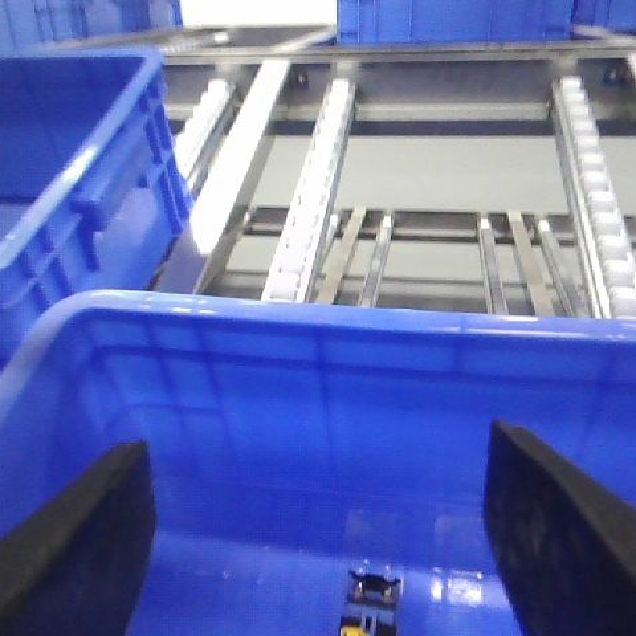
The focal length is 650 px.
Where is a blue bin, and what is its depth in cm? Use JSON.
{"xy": [551, 23], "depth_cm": 120.1}
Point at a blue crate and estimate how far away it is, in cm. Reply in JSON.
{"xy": [316, 433], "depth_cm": 39.0}
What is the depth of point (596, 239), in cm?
61.6
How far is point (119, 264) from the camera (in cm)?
53.3
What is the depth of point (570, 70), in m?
0.881
